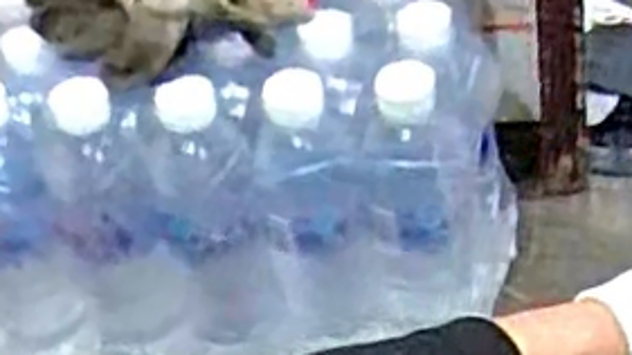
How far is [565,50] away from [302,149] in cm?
25.0

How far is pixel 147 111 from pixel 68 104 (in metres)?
0.049

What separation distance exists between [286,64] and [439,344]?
203 millimetres

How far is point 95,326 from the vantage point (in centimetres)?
85.6

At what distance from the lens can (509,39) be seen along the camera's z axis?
0.957 meters

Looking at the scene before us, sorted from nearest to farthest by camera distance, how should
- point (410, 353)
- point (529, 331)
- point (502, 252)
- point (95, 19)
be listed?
point (410, 353) → point (529, 331) → point (95, 19) → point (502, 252)

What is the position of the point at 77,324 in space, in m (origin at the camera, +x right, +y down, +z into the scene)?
(-0.150, 0.093, 0.857)

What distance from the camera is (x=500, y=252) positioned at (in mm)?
880

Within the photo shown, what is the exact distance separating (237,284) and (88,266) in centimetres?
9.0

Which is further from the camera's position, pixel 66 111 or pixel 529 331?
pixel 66 111

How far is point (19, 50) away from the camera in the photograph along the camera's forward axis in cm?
81.0

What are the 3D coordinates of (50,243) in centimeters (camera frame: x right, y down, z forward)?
(-15.8, 3.9, 80.7)

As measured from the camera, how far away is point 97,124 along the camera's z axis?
0.778 m

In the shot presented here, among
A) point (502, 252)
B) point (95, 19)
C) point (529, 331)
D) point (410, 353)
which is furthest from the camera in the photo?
point (502, 252)

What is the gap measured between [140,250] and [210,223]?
48mm

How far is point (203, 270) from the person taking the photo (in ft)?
2.666

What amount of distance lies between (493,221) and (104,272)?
0.247 metres

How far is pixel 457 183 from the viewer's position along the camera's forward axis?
0.761 metres

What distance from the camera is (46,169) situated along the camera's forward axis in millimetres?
792

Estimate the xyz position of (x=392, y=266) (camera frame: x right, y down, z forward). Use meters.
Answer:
(0.045, 0.052, 0.790)

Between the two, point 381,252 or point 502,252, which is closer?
point 381,252

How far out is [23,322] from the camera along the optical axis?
0.863 m
